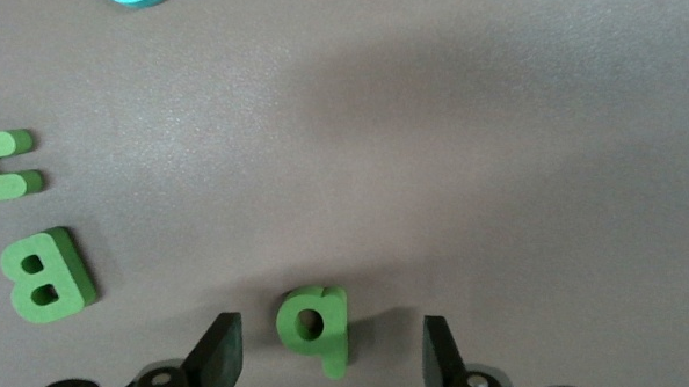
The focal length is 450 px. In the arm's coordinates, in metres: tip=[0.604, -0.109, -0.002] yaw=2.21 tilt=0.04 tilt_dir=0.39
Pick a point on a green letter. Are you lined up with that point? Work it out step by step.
Green letter: at (312, 325)
Spot straight below the gripper: (331, 347)
Error right in the image ≈ -0.007 m
Error up in the image ≈ 0.007 m
Image right, in the arm's axes = (cos(yaw), sin(yaw)) = (cos(2.21), sin(2.21)) = (-0.597, 0.803)
Image up, in the arm's axes = (-sin(yaw), cos(yaw)) = (-0.803, -0.597)
Move = error right · image right + error up · image up = -0.007 · (-0.597, 0.803) + 0.007 · (-0.803, -0.597) = (-0.001, -0.010) m
Target = tip + move = (0.604, -0.109) + (-0.001, -0.010) = (0.603, -0.119) m
Length of the move = √((-0.001)² + (-0.010)²) = 0.010 m
Lined up (within 0.02 m)? 0.010 < 0.02, so yes
